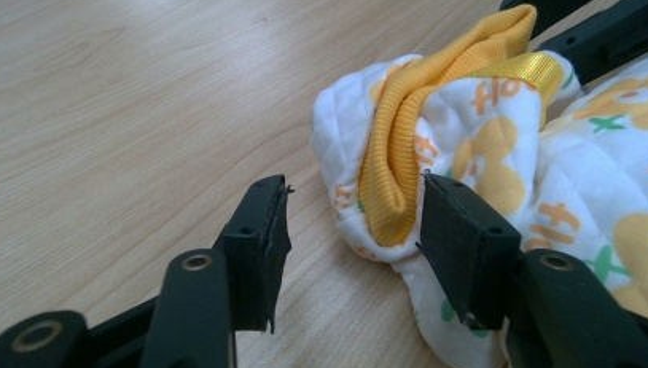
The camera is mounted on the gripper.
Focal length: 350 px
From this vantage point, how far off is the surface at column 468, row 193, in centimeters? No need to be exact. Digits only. 8
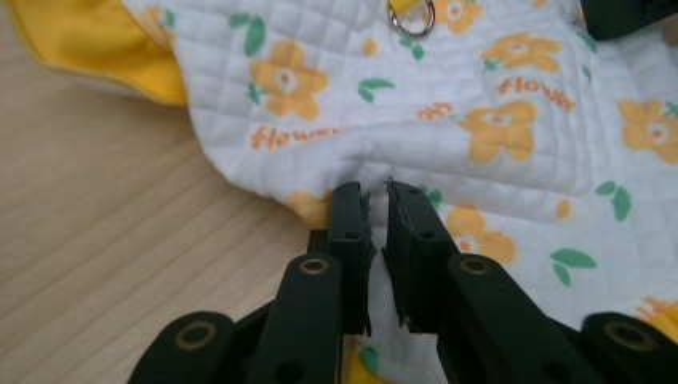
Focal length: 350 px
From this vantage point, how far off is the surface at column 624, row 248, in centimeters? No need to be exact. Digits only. 10
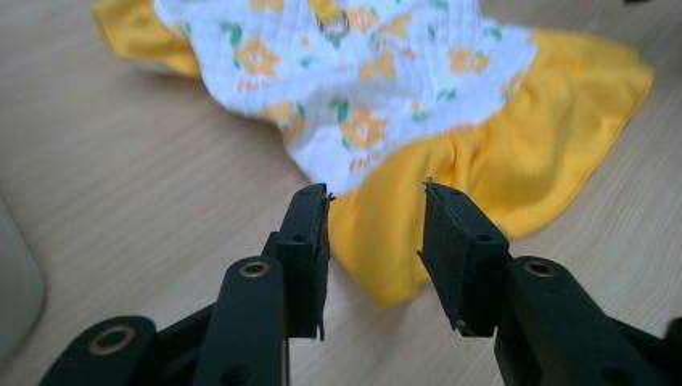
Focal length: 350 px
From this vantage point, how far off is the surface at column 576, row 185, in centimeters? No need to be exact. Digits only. 21
